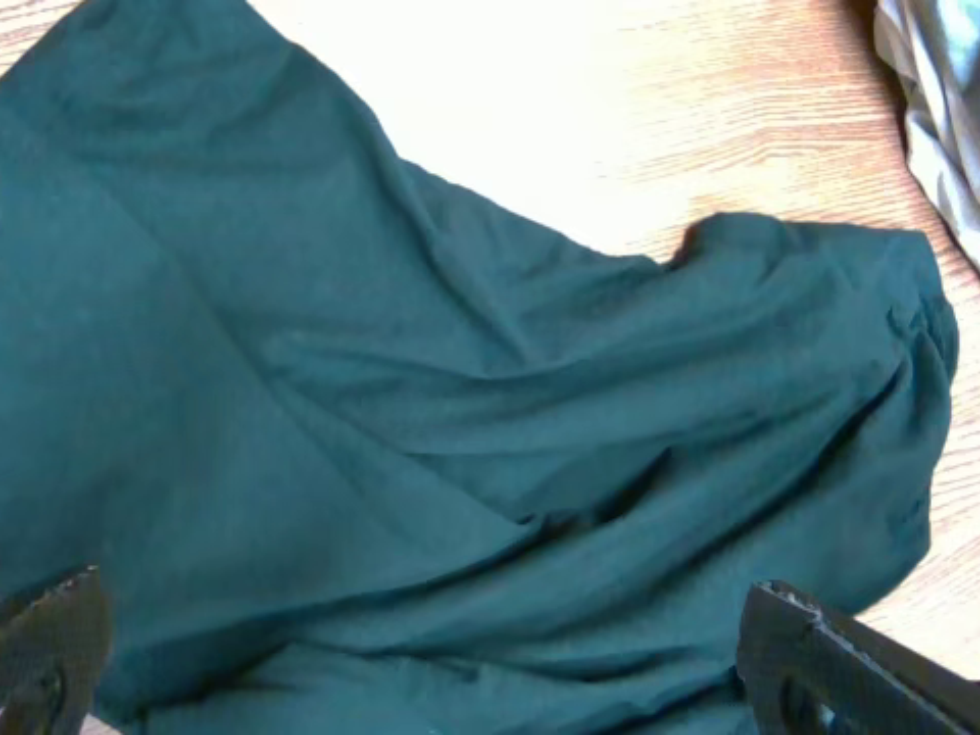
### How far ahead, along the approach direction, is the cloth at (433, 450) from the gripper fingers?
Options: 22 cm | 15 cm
22 cm

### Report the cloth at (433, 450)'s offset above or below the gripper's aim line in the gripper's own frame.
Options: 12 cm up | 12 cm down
12 cm down

